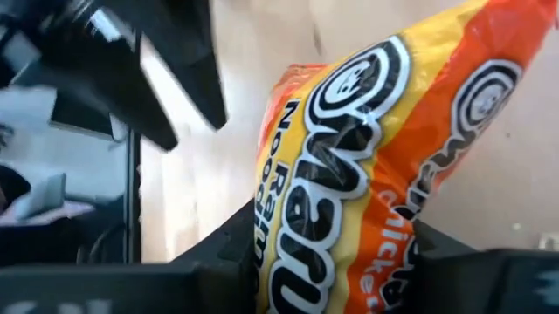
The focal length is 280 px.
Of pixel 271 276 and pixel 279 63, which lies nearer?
pixel 271 276

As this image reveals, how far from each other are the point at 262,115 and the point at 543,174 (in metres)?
0.14

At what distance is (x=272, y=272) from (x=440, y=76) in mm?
54

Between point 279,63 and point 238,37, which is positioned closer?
point 279,63

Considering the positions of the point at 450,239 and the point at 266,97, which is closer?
the point at 450,239

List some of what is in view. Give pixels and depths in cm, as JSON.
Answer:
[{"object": "packet", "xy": [288, 244], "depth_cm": 6.2}]

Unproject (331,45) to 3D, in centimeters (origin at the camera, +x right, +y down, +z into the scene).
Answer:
(3.1, -6.6, 16.9)

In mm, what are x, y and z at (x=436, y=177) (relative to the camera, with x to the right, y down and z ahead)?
(35, 5, 63)

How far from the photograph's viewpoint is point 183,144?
0.822 ft

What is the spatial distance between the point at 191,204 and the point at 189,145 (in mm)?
52

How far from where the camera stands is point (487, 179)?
10.8 cm

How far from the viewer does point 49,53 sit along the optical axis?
0.13 m

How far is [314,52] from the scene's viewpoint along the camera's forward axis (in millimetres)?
176

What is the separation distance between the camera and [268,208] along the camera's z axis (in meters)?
0.07

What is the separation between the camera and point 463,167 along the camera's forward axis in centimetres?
11.4

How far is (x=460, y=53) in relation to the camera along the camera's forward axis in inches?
2.14

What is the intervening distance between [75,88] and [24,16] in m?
0.04

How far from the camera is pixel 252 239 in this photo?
69 millimetres
